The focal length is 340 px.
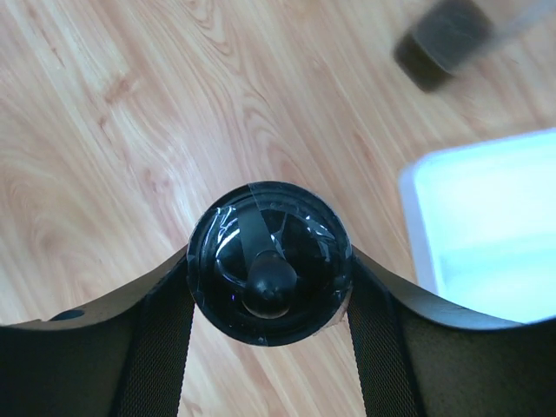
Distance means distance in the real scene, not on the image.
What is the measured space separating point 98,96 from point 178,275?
0.248 meters

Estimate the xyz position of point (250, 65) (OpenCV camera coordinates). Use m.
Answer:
(-0.020, -0.122, 0.290)

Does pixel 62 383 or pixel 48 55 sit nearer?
pixel 62 383

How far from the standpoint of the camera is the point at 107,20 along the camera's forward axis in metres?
0.292

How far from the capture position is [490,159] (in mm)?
284

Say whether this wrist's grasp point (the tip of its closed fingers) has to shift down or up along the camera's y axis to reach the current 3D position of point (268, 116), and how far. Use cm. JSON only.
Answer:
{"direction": "up", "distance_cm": 9.8}

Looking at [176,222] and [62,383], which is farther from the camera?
[176,222]

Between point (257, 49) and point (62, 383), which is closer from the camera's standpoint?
point (62, 383)

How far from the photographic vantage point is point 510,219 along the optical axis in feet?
0.932

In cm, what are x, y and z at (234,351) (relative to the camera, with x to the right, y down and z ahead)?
(-3.5, 12.5, 29.0)

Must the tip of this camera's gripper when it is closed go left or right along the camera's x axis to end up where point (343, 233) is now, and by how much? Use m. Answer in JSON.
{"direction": "right", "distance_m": 0.026}

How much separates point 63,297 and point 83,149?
131 mm

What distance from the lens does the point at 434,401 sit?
68mm

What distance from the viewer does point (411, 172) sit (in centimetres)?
26.0

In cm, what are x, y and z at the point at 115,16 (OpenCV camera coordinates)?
(-13.9, -16.7, 29.2)

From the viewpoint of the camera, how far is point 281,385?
289 millimetres

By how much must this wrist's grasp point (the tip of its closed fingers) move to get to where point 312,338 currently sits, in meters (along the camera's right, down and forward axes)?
(0.034, 0.093, 0.140)

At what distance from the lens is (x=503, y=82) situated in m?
0.287

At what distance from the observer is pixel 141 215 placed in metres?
0.291

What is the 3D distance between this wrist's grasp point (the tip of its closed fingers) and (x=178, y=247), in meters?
0.164

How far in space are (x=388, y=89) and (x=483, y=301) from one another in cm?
19.8

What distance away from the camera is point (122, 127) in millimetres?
292

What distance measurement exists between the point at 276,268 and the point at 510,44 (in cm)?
31.7

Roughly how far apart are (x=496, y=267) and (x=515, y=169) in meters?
0.085

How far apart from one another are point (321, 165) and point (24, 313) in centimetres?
29.0
